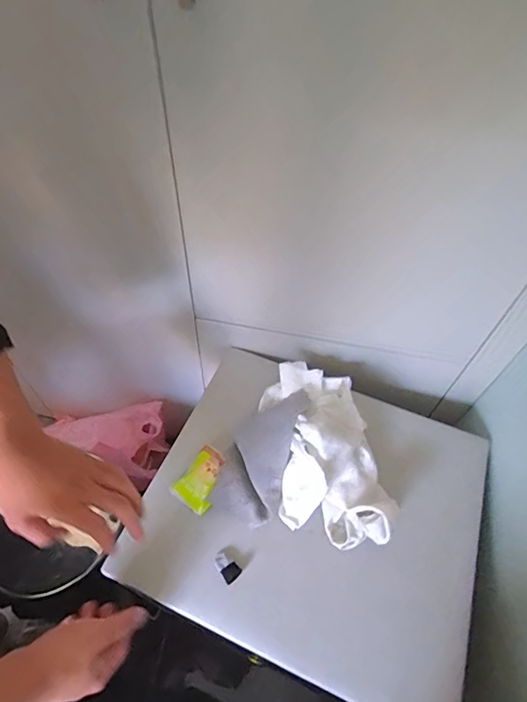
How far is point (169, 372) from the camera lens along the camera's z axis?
0.733 metres

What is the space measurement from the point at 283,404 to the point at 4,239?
1.424ft

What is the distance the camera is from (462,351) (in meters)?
0.586

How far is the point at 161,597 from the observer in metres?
0.474

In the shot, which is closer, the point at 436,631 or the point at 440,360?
the point at 436,631

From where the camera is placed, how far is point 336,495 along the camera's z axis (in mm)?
503

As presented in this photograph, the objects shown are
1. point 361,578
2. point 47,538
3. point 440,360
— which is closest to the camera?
point 47,538

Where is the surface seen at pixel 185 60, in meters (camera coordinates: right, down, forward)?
(-0.069, -0.259, 0.371)

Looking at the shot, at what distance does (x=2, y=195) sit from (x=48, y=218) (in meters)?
0.058

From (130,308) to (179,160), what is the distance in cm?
24.8

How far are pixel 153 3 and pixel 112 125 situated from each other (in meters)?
0.150

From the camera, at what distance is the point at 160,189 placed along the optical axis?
1.588ft

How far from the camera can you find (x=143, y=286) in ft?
1.913

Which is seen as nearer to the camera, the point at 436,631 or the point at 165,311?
the point at 436,631

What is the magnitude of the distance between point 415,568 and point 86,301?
55.8 centimetres

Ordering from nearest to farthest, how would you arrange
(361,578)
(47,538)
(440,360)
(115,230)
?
1. (47,538)
2. (361,578)
3. (115,230)
4. (440,360)

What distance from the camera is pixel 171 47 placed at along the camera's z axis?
0.367 metres

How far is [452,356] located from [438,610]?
1.053 feet

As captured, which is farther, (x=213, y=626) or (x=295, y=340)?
(x=295, y=340)

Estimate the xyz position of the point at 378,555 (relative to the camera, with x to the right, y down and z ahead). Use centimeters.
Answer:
(13.4, 23.8, 48.4)

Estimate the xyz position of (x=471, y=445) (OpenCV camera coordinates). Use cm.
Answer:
(27.9, 12.7, 55.9)

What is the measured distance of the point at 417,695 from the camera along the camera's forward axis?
1.314 feet

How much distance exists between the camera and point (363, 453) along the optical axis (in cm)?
52.1
